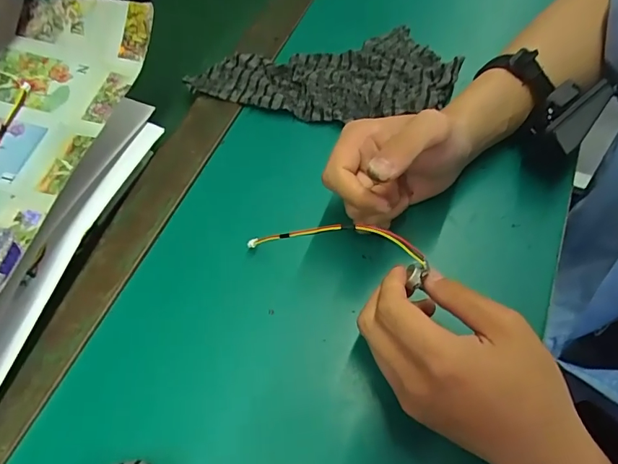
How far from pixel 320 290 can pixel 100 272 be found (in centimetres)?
17.5

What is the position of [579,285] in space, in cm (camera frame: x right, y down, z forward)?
(22.6, 4.5, 38.2)

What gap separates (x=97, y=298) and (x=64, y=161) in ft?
0.342

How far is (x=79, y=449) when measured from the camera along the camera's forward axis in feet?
1.018

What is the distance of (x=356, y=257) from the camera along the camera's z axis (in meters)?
0.364

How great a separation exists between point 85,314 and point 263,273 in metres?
0.137

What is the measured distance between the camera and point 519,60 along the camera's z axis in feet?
1.169

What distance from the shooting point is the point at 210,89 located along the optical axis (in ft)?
1.475

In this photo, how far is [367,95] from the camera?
0.418 m

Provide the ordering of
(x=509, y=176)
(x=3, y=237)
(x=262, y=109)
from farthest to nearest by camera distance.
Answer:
(x=262, y=109) → (x=509, y=176) → (x=3, y=237)

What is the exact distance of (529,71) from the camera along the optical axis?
357mm

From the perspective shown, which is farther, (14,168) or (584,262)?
(584,262)

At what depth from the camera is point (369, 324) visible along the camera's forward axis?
279 millimetres

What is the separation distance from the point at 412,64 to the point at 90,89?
28.9cm

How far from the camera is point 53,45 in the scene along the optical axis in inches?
15.03

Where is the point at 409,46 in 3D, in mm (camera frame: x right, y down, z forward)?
(102, -188, 463)

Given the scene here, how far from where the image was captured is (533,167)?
0.393 meters

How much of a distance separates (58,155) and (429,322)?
11.11 inches

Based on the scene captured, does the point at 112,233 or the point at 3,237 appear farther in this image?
the point at 112,233

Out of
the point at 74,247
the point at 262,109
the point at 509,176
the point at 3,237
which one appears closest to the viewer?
the point at 3,237

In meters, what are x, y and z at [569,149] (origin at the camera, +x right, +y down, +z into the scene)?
(0.201, -0.064, 0.351)

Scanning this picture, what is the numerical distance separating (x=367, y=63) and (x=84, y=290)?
1.044 ft

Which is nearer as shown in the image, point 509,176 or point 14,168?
point 14,168
